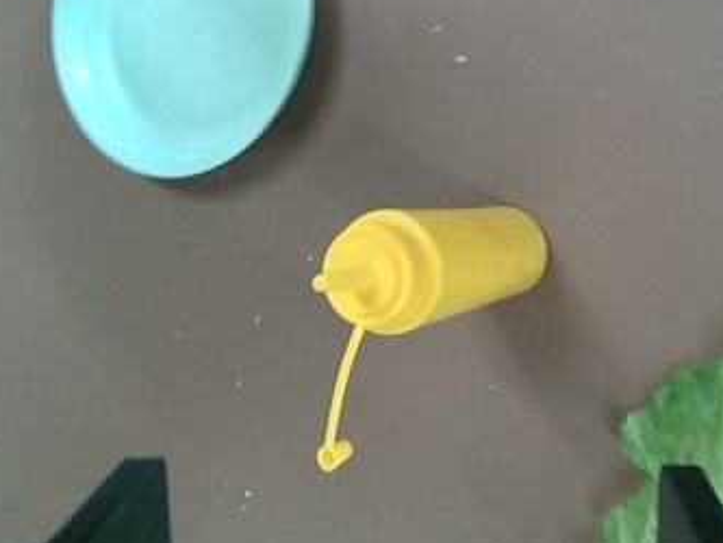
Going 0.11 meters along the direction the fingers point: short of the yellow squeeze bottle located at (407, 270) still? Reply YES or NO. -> YES.
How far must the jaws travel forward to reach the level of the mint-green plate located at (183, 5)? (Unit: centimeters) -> Estimated 38.5 centimeters.
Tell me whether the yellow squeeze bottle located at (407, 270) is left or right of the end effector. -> Should be left.
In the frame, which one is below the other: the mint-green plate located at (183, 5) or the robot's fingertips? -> In the frame, the robot's fingertips are below the mint-green plate located at (183, 5).
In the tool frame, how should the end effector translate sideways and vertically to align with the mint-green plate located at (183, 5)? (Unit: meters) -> You'd move 0.171 meters left and 0.125 meters up.
